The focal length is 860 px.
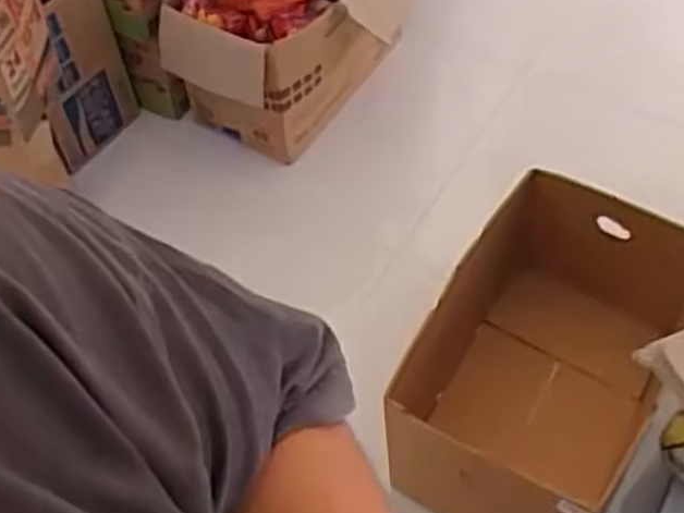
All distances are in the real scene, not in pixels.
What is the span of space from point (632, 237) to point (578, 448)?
1.215 ft

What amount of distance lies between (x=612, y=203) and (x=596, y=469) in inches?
17.57

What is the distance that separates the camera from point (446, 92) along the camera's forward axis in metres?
1.944

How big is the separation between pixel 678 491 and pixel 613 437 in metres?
0.167

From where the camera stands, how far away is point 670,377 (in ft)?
2.890

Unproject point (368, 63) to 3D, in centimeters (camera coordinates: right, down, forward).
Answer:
(5.7, -40.7, 177.7)

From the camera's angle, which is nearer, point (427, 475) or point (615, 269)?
point (427, 475)

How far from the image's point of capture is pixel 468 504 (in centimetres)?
120.9

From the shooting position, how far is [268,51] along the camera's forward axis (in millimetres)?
1624

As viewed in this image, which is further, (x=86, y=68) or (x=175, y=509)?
(x=86, y=68)

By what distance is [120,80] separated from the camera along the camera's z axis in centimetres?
190.6

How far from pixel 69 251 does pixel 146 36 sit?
5.312 ft

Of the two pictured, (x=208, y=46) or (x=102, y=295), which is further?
(x=208, y=46)

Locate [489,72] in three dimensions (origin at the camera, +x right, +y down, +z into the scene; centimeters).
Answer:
(34.0, -42.3, 192.9)

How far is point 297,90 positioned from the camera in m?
1.700

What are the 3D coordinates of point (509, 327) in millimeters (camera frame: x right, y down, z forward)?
(301, 124, 1557)

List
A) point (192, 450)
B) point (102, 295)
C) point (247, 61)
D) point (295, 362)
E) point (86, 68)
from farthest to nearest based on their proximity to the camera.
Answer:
point (86, 68) → point (247, 61) → point (295, 362) → point (192, 450) → point (102, 295)

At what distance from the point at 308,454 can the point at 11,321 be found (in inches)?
7.48

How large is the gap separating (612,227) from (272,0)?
765 mm

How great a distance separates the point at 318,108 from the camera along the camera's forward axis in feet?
5.883

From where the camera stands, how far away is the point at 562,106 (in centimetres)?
189.2

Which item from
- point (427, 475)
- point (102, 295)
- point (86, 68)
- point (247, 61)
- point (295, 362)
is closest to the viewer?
point (102, 295)

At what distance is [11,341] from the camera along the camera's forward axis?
0.736 feet
